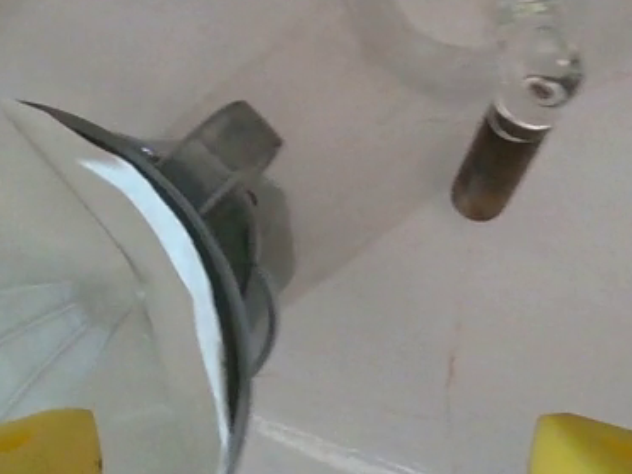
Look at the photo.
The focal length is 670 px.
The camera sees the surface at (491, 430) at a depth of 301 mm.
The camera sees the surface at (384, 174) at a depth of 294 mm.
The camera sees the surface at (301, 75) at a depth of 293 mm.
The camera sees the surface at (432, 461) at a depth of 304 mm.
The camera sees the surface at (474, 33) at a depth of 286 mm.
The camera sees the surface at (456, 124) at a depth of 291 mm.
